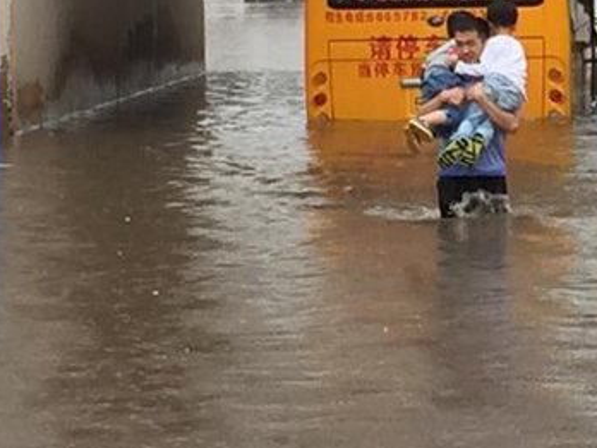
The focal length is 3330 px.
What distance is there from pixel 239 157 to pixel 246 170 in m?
1.36

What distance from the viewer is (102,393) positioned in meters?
12.0

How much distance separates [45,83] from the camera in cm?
2747

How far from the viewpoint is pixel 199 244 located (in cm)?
1740

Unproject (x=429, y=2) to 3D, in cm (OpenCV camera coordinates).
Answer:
(102, -172, 2591)

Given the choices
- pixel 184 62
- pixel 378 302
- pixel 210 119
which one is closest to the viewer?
pixel 378 302

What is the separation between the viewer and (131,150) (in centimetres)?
2472

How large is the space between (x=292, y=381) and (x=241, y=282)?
3.38 m

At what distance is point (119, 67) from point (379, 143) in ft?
23.5

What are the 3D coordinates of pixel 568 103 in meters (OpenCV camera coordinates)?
(2.14, -0.95, 26.33)

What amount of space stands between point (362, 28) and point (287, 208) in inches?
273

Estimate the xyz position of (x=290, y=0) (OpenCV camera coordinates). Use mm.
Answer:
(-126, -3696, 55296)

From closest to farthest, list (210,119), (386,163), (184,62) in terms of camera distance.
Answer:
(386,163), (210,119), (184,62)

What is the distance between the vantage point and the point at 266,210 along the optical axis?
63.6ft

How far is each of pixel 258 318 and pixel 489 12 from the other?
490 centimetres

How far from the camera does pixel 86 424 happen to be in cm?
1131

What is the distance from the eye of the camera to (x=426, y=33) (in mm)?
25937

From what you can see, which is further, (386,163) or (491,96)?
(386,163)

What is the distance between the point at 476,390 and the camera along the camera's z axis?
11.9m

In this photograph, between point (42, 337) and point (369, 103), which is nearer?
point (42, 337)

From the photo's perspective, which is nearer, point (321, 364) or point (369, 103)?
point (321, 364)

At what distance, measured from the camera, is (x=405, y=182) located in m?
21.2

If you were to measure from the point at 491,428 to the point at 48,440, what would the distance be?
1.47 meters
